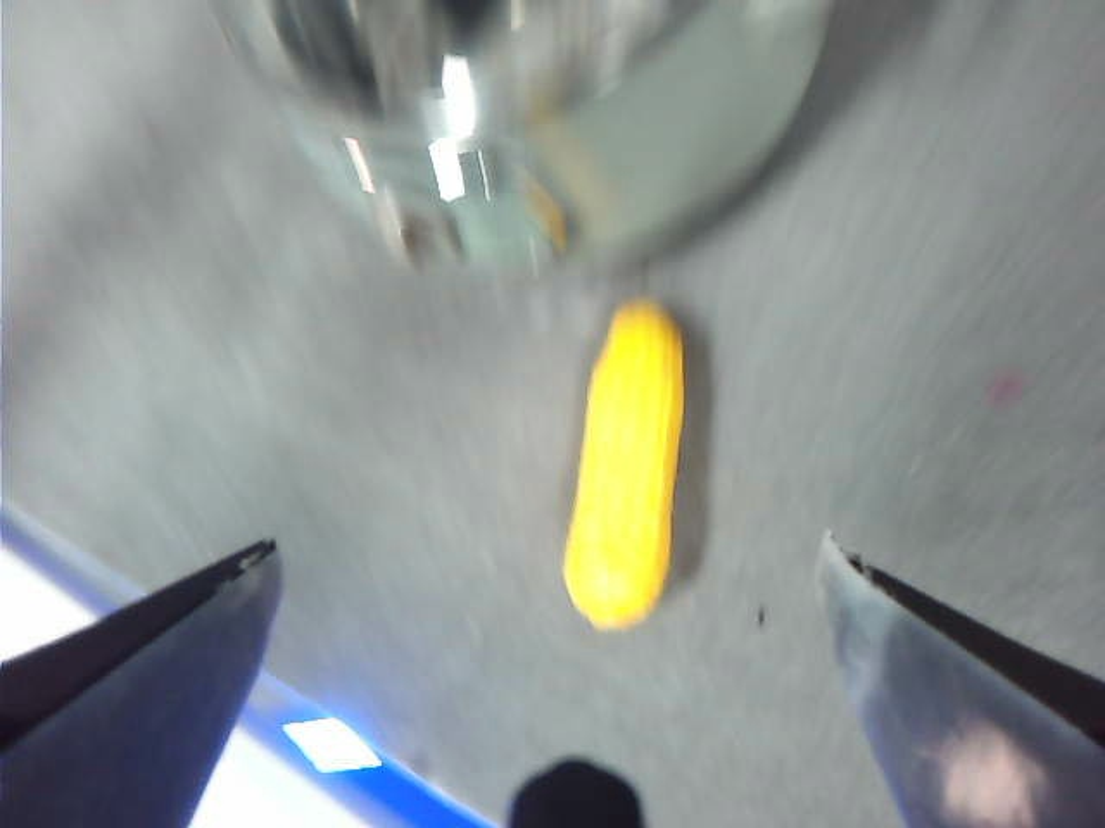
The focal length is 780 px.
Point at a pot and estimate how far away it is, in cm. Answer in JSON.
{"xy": [536, 104], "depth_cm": 25.0}
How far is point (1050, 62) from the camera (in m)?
0.329
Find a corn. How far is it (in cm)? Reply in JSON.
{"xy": [627, 461], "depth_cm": 31.0}
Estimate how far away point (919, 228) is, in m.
0.330
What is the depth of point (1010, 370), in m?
0.306
